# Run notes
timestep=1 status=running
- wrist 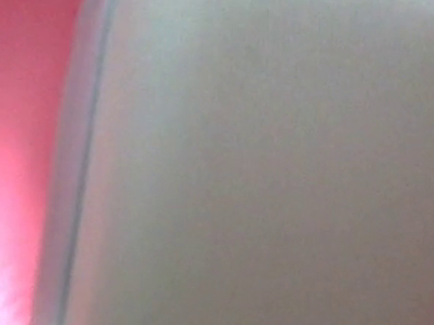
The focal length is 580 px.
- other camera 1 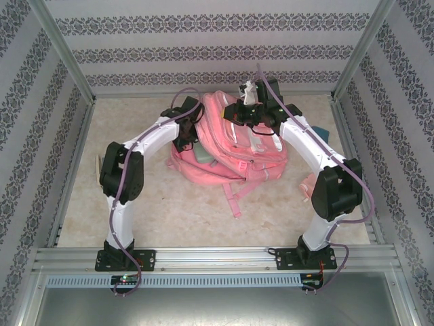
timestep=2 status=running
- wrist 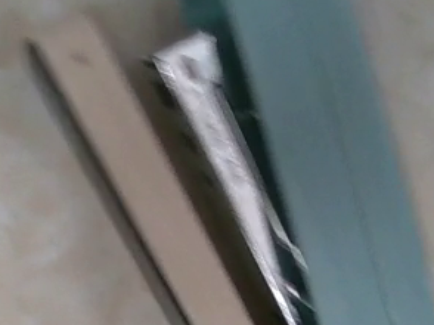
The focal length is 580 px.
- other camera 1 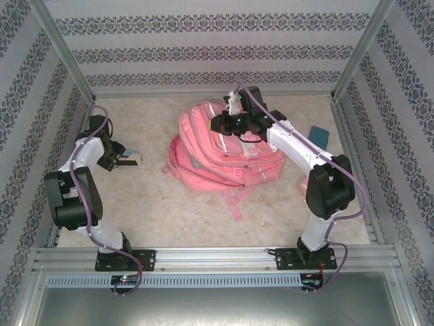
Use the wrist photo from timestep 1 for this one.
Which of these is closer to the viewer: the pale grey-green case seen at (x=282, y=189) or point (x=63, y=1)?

the pale grey-green case seen at (x=282, y=189)

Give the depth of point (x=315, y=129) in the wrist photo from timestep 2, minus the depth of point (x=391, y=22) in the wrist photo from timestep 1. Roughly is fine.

3 centimeters

